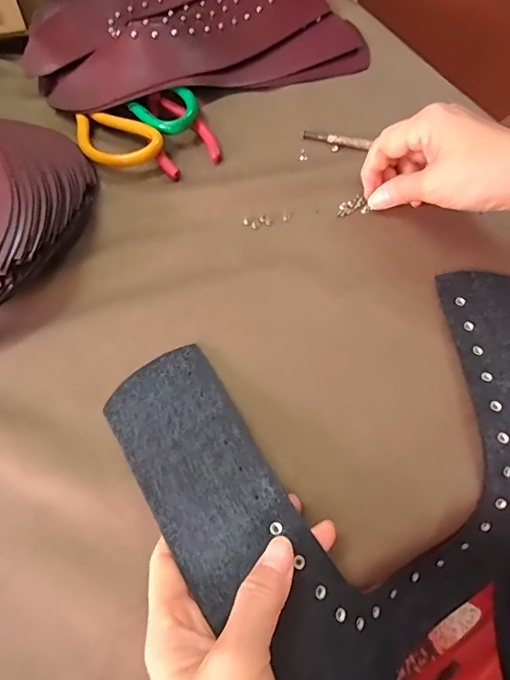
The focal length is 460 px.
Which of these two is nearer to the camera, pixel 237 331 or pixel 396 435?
pixel 396 435

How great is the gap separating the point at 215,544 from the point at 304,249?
20.1 centimetres

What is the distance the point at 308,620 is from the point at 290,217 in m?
0.254

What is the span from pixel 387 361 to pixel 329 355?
0.117 ft

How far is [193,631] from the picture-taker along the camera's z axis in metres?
0.210

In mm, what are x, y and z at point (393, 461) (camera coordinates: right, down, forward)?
(80, 70, 269)

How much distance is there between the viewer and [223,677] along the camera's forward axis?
0.587 ft

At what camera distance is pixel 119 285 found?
0.324m

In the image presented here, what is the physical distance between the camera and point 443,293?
305mm

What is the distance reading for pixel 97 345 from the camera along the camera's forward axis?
30.6cm

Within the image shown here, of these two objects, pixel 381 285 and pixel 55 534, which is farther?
pixel 381 285

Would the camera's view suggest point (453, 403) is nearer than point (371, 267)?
Yes

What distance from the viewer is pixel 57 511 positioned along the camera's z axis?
0.266m

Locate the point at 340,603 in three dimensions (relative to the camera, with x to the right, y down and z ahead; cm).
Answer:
(4.3, 13.2, 23.7)

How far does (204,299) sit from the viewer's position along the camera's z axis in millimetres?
314

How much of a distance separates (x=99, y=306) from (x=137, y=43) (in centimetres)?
24.7

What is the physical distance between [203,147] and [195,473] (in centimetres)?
26.4

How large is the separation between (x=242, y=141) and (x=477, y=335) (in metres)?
0.239

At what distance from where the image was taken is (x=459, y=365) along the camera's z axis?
11.06 inches

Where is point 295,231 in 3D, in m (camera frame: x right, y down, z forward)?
(0.030, -0.081, 0.336)

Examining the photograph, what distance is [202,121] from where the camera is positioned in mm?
378
